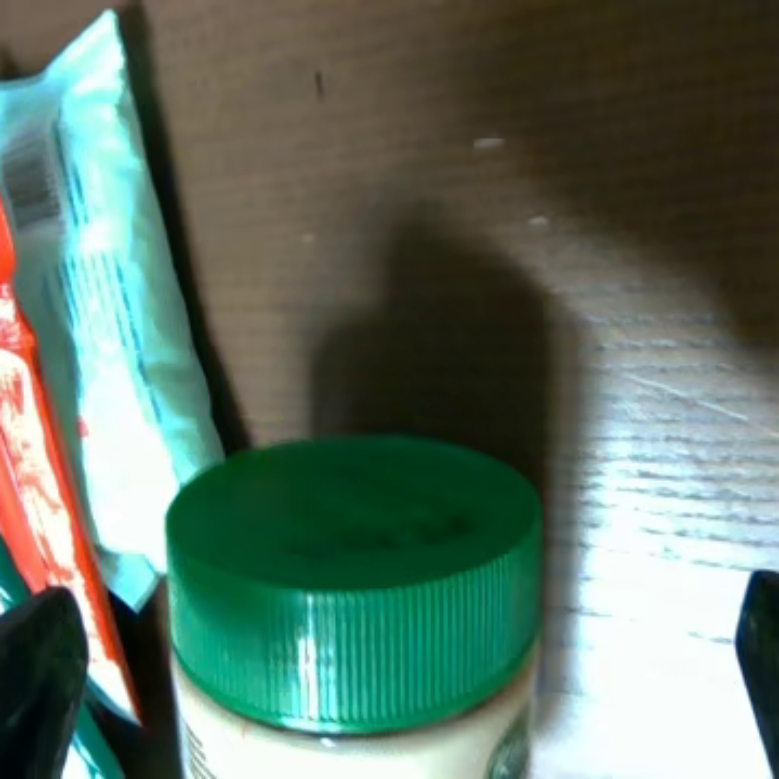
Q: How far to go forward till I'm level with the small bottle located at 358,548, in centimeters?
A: The small bottle located at 358,548 is 1.3 cm ahead.
